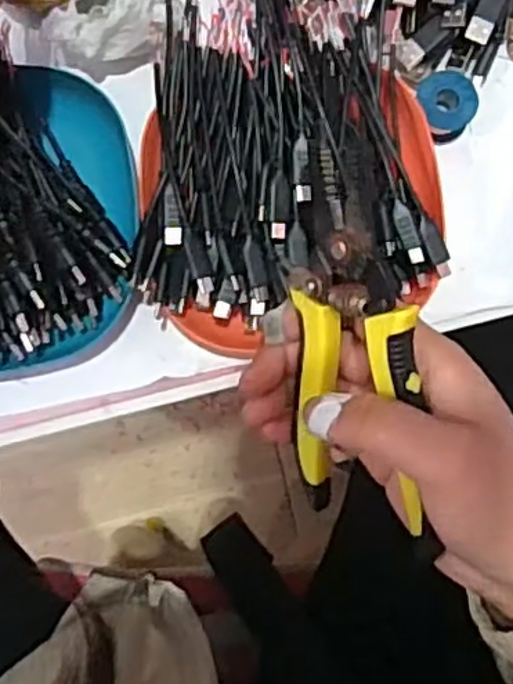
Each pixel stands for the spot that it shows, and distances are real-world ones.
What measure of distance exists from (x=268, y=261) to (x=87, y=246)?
81 millimetres

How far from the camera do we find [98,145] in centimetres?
40.5

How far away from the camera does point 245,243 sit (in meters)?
0.354

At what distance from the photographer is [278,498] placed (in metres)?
0.910

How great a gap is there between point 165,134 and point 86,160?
58mm

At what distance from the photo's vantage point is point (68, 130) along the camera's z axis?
0.399 m

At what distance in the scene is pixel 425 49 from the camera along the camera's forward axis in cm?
37.8

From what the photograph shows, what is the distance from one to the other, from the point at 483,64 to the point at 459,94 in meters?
0.029

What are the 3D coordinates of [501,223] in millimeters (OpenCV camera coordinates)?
(126, -62, 396)

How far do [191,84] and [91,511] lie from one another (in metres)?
0.646

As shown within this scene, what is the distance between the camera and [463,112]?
1.218ft

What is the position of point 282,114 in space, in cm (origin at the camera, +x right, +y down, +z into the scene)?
(1.2, -10.2, 34.2)

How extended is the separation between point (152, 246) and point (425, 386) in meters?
0.138

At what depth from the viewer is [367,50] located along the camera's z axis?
0.356 m

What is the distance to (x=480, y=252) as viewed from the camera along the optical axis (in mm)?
396

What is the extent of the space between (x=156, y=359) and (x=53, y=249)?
0.075m

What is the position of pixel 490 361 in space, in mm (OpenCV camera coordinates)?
(141, 10, 474)

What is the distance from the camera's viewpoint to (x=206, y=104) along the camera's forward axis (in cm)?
35.8
